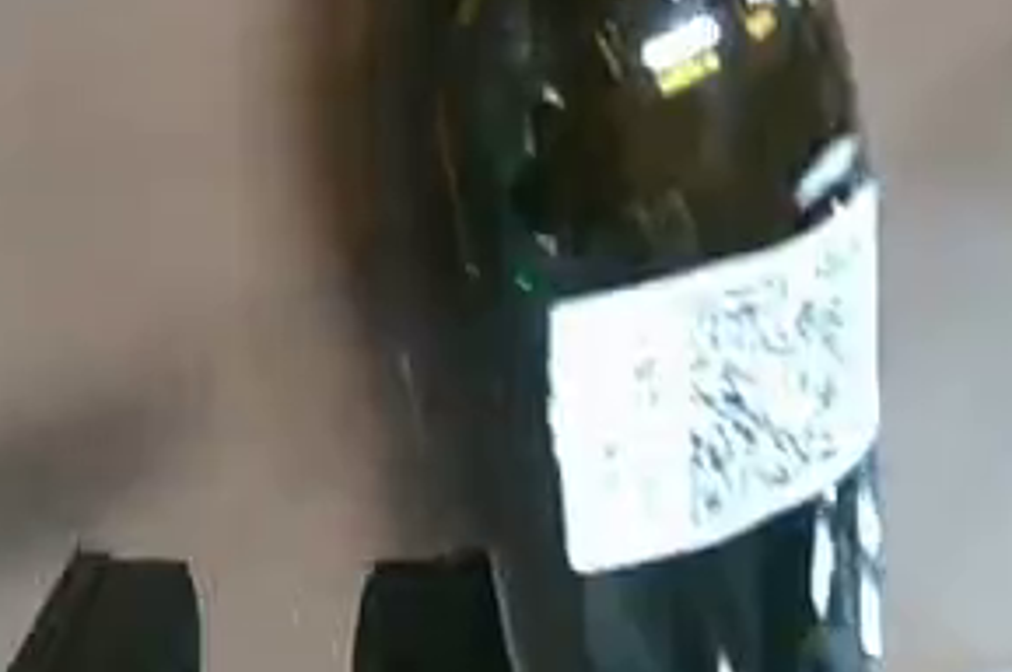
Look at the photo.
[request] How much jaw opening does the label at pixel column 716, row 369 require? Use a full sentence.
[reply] The breadth of the label at pixel column 716, row 369 is about 61 mm.
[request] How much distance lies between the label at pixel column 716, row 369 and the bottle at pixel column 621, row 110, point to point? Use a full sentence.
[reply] A string stretched from the label at pixel column 716, row 369 to the bottle at pixel column 621, row 110 would measure 44 mm.
